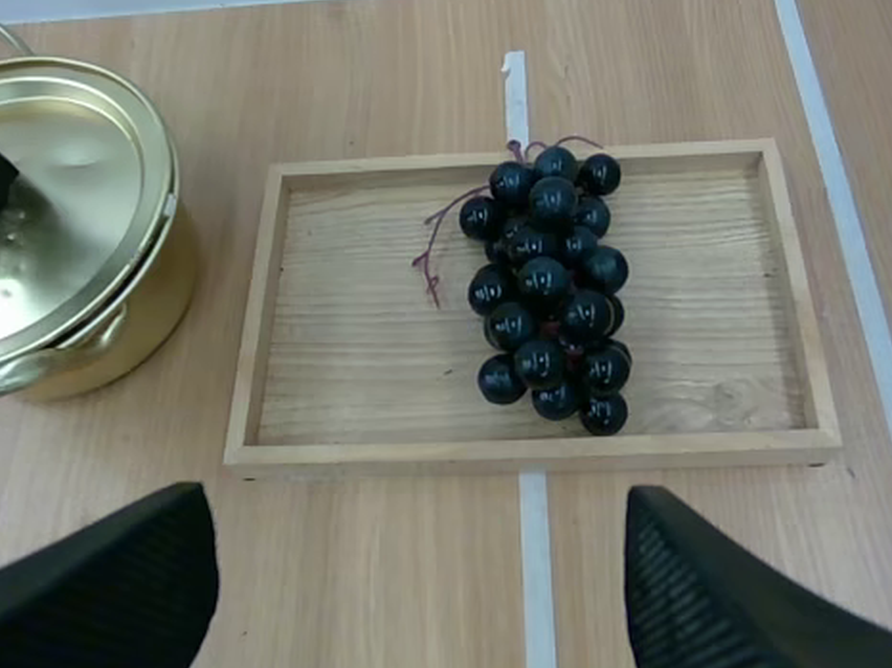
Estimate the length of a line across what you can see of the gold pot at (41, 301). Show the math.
Actual size ≈ 16.8 cm
Opposite edges: (41, 56), (41, 399)
Apparent size = 399 − 56 = 343 px
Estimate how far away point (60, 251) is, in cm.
31.5
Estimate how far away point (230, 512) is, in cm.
33.5
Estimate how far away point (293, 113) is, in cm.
43.4
